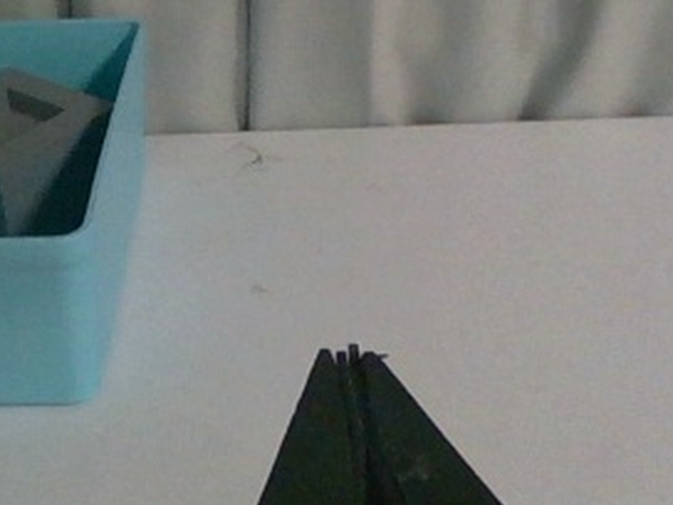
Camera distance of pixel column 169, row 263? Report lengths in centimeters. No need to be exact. 57 centimeters.
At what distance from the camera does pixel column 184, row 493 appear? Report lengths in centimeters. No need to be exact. 43 centimeters.
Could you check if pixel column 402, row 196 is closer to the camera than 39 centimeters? No.
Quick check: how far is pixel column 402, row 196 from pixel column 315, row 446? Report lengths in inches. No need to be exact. 22 inches.
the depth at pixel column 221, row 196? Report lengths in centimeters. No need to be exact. 62 centimeters.
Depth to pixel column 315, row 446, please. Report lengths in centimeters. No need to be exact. 8 centimeters.
